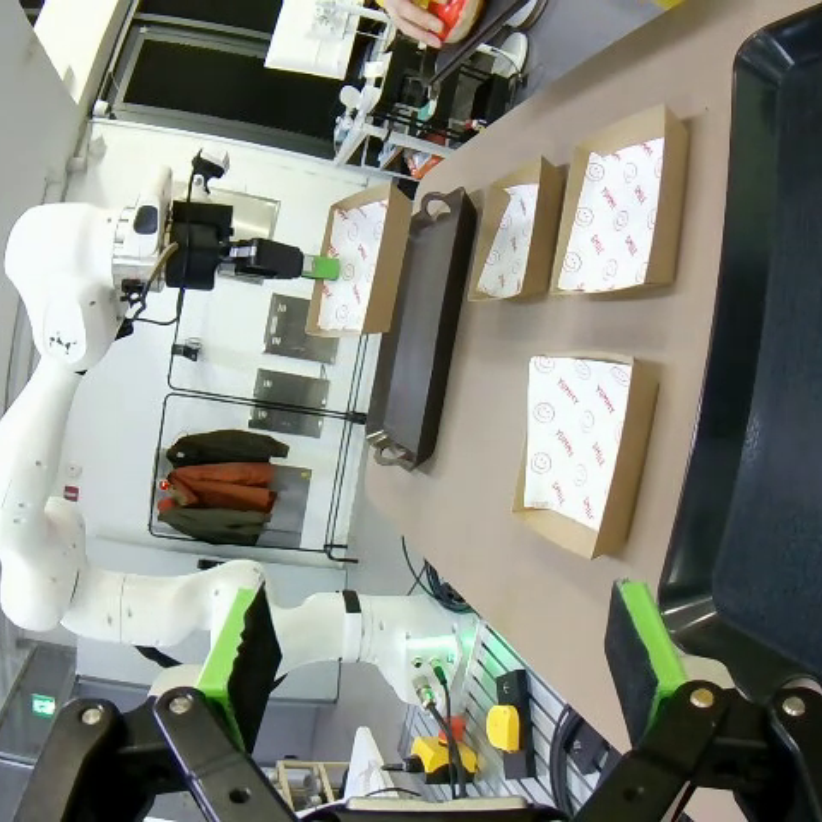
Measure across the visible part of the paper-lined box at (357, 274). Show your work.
Actual span ≈ 15.0 cm
Edge pixels: (346, 334), (376, 186)
Span in pixels = √((376 − 346)² + (334 − 186)²) = 151 px
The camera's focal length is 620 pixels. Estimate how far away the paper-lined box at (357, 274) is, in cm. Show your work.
Distance = focal length × actual span ÷ span in pixels = 620 × 15.0 ÷ 151 = 61.6 cm
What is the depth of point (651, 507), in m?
0.411
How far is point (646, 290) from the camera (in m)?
0.446
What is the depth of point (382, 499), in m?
0.995
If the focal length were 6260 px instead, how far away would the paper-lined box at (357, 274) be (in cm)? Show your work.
Distance = focal length × actual span ÷ span in pixels = 6260 × 15.0 ÷ 151 = 621.9 cm
